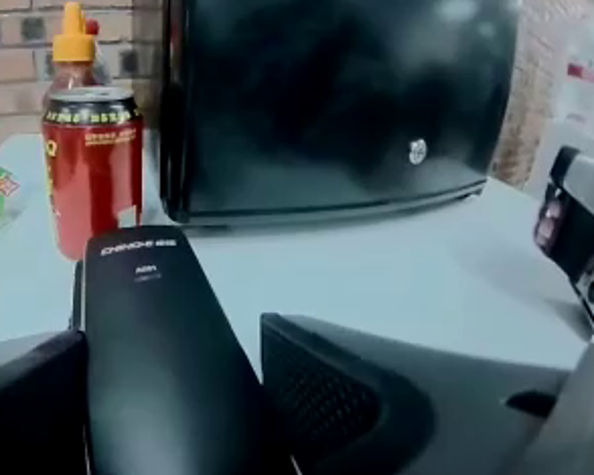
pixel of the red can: (90,173)
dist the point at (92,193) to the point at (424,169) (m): 0.29
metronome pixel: Not in frame.
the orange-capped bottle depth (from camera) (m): 0.15
